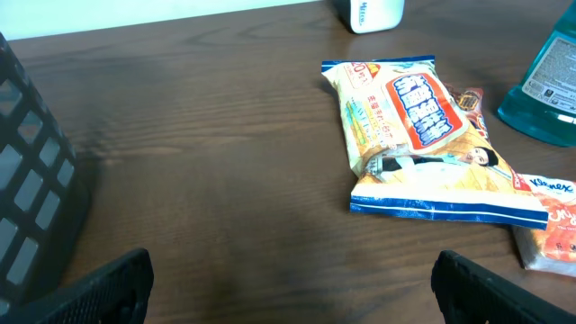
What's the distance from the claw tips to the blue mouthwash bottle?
31.3 centimetres.

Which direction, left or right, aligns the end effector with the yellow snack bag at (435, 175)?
Right.

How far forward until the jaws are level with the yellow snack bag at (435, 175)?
11.3 centimetres.

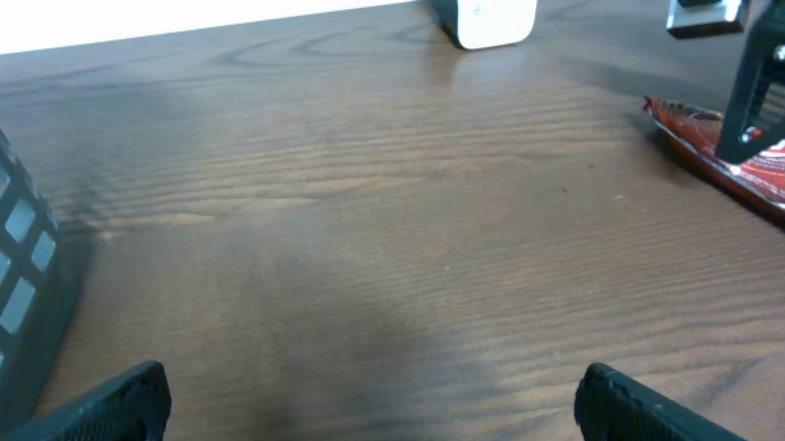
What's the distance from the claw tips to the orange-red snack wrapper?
33.3 centimetres.

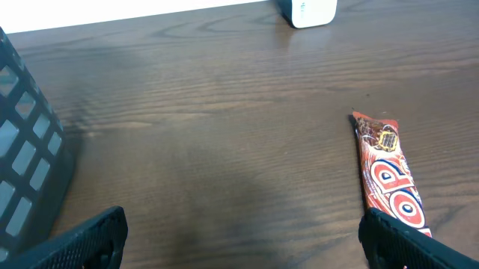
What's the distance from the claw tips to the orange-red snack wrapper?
18.4 centimetres.

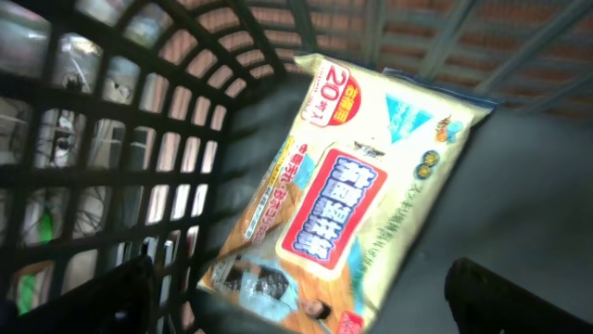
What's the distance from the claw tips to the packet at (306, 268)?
12.1 centimetres.

